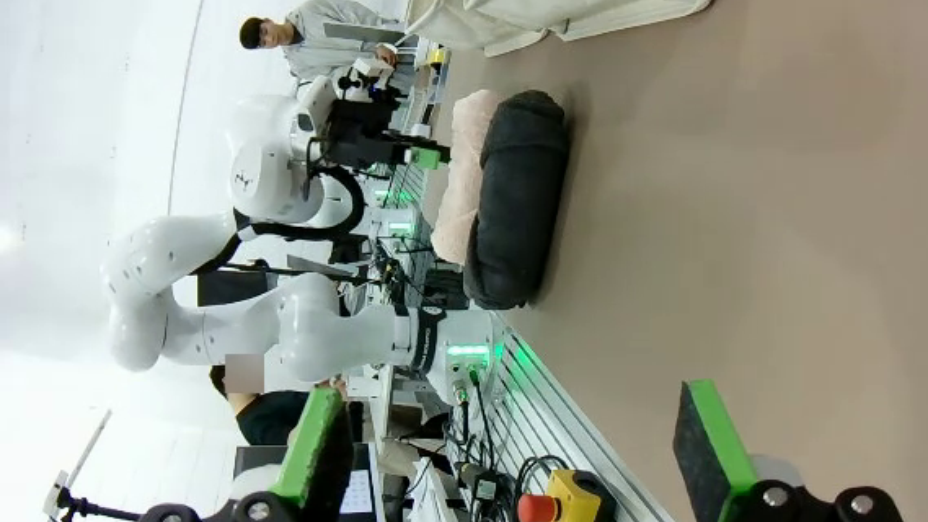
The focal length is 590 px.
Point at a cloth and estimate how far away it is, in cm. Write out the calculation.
Position in the image: (473, 113)
Edges: (442, 258), (481, 90)
Apparent size = √((481 - 442)² + (258 - 90)²) = 172 px
Actual size ≈ 21.4 cm
Depth = focal length · actual size / apparent size = 590 · 21.4 / 172 = 73.4 cm
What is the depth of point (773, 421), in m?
0.278
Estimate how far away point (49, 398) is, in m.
3.454
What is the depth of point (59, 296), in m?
3.939
